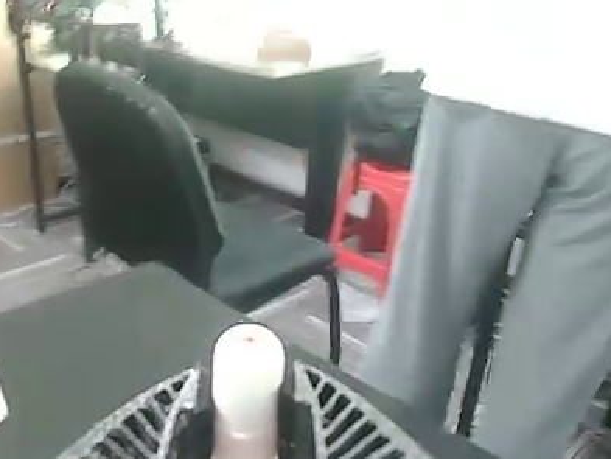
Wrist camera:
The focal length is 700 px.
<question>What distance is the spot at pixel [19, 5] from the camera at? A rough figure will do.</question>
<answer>About 2.1 m.</answer>
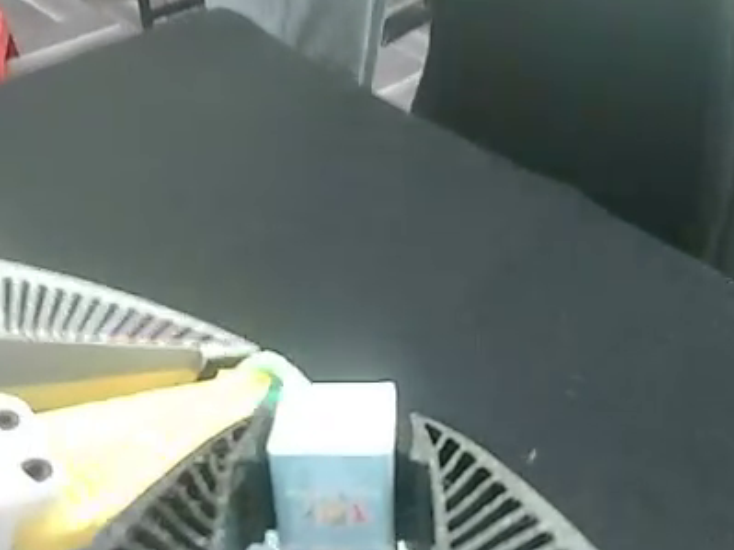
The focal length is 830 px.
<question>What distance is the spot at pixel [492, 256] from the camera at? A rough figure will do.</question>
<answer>About 0.6 m.</answer>
